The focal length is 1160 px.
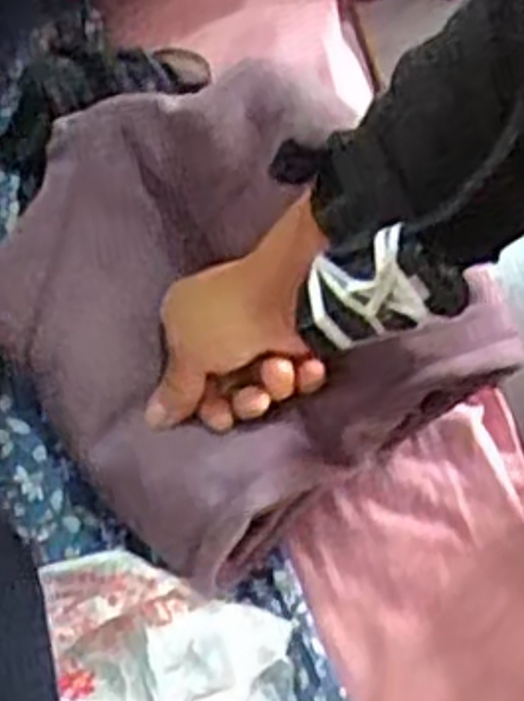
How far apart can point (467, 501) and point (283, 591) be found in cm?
10.8

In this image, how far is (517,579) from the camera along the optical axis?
597mm

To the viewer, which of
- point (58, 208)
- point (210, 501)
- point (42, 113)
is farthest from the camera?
point (42, 113)

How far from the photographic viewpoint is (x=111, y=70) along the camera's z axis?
656mm

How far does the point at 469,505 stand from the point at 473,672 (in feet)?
0.28

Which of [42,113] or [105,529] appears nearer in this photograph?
[105,529]

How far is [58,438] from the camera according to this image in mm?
639

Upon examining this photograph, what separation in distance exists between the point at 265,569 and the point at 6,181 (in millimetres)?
275

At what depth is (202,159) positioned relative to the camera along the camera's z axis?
59.3 cm

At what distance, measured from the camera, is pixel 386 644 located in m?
0.58

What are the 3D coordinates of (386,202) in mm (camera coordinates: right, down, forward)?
(51, -59, 469)

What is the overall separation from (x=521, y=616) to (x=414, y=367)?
14.6 centimetres

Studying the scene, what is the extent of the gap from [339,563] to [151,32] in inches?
13.74

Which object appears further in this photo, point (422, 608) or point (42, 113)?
point (42, 113)

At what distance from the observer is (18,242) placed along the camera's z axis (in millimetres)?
630

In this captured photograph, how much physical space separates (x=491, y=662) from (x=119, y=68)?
1.231ft

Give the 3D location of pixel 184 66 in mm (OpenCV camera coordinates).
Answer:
(-43, -162, 676)

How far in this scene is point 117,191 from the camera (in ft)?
2.00

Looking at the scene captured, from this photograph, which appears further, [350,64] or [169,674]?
[350,64]

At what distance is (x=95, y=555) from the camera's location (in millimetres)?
603

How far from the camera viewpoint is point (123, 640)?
0.58 meters

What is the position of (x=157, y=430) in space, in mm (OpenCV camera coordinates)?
(-53, 41, 599)

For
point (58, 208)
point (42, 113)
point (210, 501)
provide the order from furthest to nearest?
point (42, 113) > point (58, 208) > point (210, 501)
